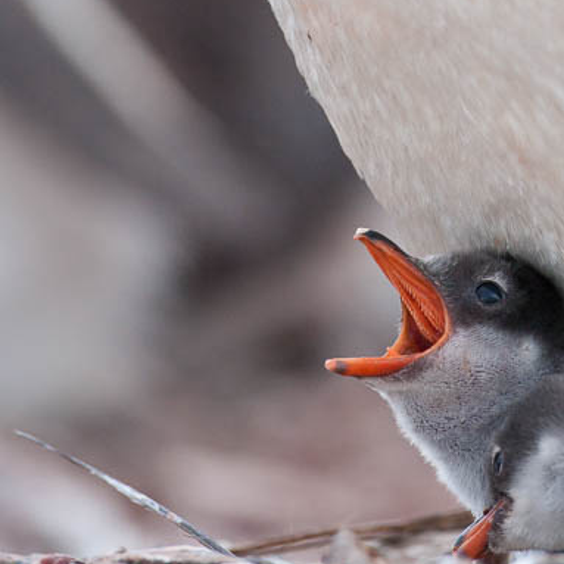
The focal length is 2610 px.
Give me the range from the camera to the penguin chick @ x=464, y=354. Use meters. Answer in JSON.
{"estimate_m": 0.659}
